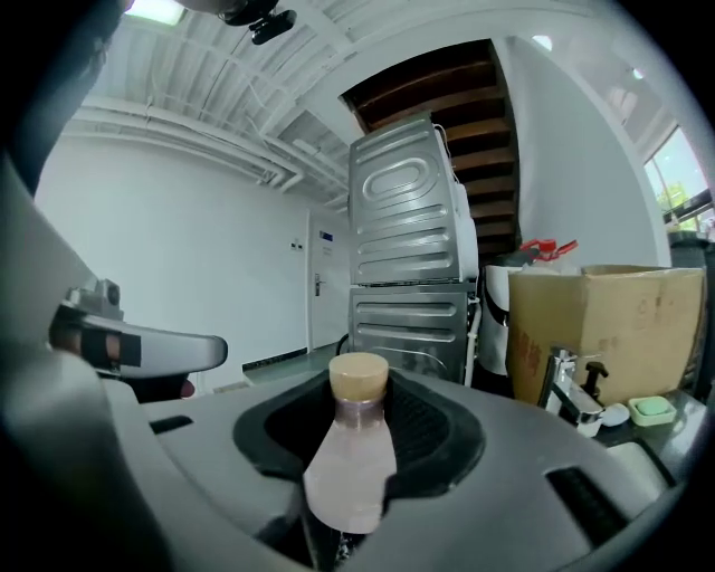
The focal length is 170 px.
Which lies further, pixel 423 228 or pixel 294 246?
pixel 294 246

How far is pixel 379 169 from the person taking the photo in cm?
69.7

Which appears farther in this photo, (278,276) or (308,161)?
(278,276)

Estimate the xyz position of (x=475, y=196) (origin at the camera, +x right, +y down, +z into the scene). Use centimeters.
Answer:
(114.3, -89.1, 136.5)

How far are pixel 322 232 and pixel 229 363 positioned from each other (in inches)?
83.23

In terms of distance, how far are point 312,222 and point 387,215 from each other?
1.985 metres

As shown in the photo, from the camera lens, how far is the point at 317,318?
2384mm

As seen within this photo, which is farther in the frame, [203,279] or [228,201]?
[228,201]

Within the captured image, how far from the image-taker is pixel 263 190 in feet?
5.706

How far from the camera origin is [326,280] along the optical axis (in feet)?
8.409

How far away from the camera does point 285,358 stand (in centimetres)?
192.8

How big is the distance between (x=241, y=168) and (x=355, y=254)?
6.023ft

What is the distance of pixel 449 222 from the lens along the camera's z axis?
0.542 metres

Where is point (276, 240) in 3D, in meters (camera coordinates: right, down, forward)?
(-1.020, -0.554, 1.910)

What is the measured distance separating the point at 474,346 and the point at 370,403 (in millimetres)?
589

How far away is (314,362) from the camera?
1941mm

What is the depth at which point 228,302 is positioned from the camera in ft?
4.744
